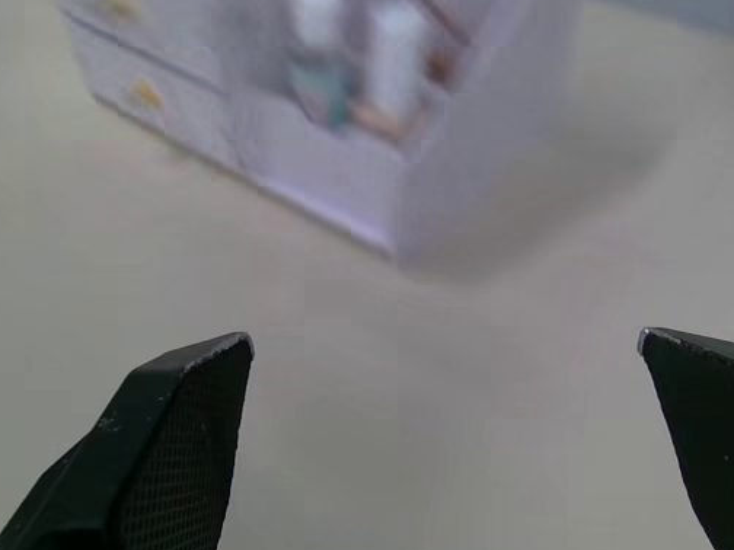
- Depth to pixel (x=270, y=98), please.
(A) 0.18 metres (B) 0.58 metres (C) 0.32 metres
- (C)
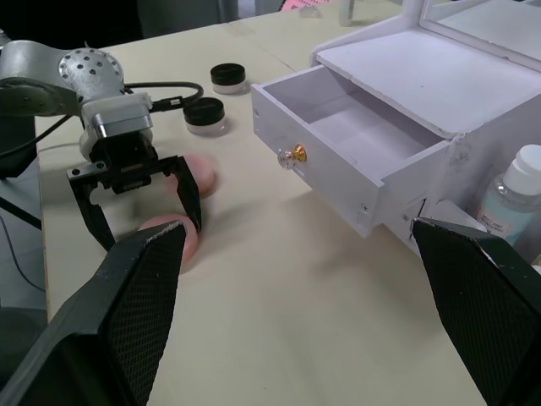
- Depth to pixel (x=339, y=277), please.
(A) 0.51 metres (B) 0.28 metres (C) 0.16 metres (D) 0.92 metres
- (B)
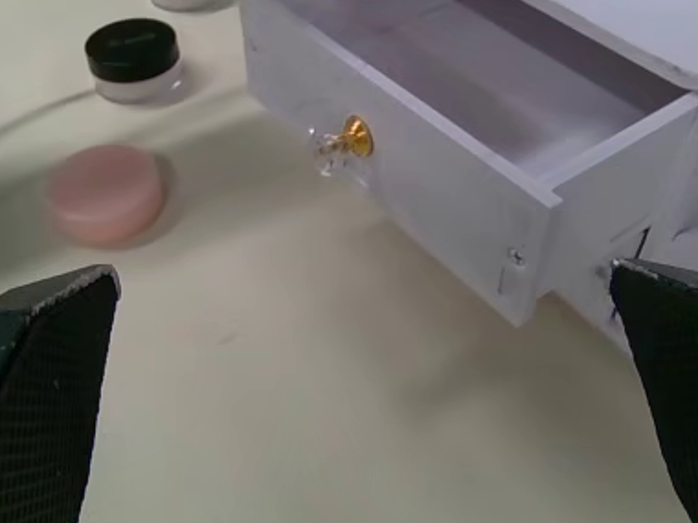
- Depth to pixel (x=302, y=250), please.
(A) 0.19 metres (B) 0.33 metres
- (B)
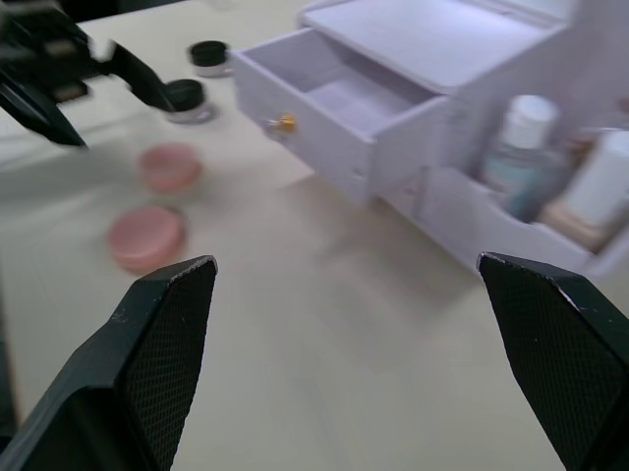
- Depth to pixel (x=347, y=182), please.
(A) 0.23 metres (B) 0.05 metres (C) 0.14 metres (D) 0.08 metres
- (A)
